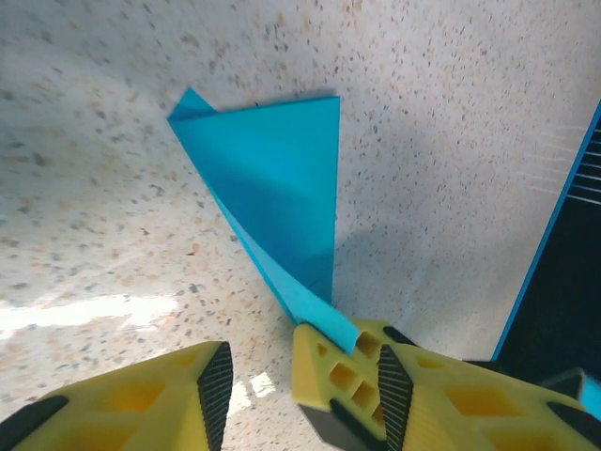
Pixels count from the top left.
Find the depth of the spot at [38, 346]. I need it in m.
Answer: About 0.118 m.
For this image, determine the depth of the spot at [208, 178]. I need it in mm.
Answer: It's about 139 mm away.
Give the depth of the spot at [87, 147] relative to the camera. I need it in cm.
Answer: The spot at [87, 147] sits about 10.9 cm away.
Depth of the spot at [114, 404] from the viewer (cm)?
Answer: About 6.9 cm from the camera.
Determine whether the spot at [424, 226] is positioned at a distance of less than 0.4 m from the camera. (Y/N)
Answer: Y.
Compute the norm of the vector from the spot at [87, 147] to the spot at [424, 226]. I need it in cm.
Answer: approx 23.0 cm
